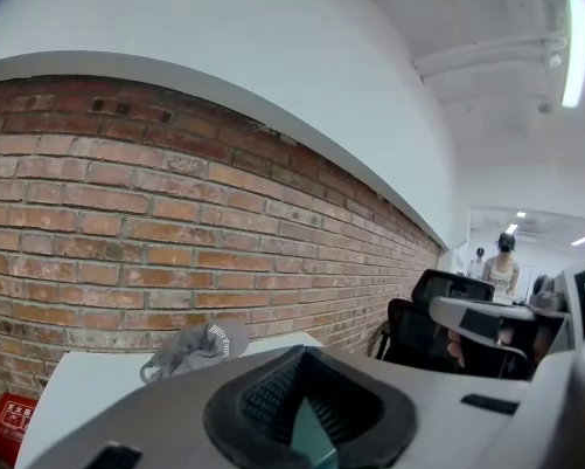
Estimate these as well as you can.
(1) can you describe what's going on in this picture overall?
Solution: it's an indoor space with a brick wall on the left, white upper walls and a white ceiling with bright lights. a grey cap sits on a white table by the bricks, and there are black chairs off to the right. people can be seen further back, and part of the gripper shows at the bottom.
(2) What distance separates the cap at column 194, row 349 from the camera? No need to be exact.
Solution: The camera is separated from the cap at column 194, row 349 by 14 inches.
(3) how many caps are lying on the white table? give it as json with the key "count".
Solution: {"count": 1}
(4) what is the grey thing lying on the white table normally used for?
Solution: wearing on your head
